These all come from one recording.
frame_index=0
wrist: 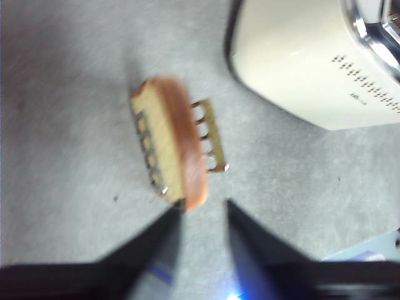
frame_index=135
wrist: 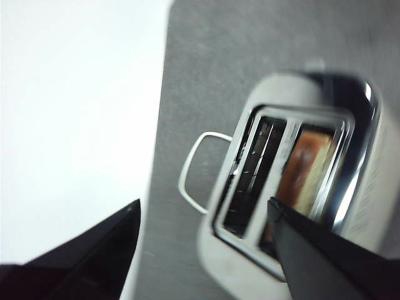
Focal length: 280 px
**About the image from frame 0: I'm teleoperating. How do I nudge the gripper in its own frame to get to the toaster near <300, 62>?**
3.8 inches right, 2.1 inches up and 7.9 inches forward, gripper frame.

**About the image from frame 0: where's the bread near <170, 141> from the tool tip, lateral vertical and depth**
1.1 inches left, 0.1 inches up and 3.9 inches forward in the hand's frame.

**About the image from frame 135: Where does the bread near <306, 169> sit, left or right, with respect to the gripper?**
The bread near <306, 169>? right.

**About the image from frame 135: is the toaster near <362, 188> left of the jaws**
Nope.

